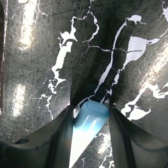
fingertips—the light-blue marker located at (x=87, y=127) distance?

The light-blue marker located at (x=87, y=127) is 1.7 centimetres away.

